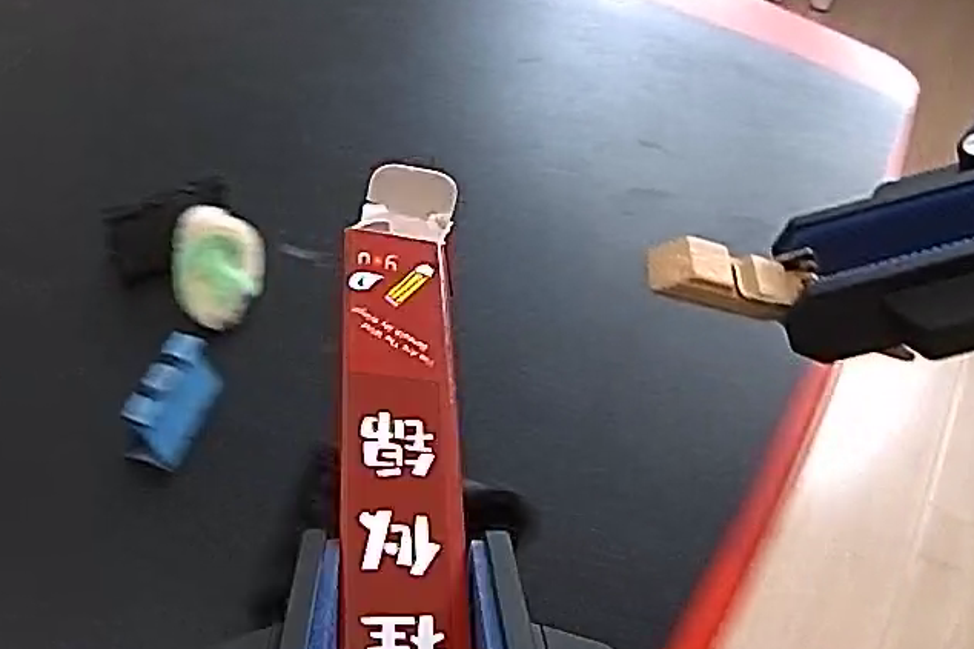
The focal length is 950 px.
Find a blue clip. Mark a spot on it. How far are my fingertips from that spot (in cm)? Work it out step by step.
Where the fingertips would meet: at (403, 584), depth ≈ 13.1 cm
Blue clip: at (168, 408), depth ≈ 23.8 cm
Forward = object depth - fingertip depth = 23.8 - 13.1 = 10.7 cm
Right of the fingertips ≈ -6.1 cm
Down from the fingertips ≈ -1.6 cm
Total distance = √(forward² + right² + down²) = √(10.7² + (-6.1)² + (-1.6)²) = 12.4 cm
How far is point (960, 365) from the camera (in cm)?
91.6
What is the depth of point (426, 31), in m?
0.409
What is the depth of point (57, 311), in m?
0.282
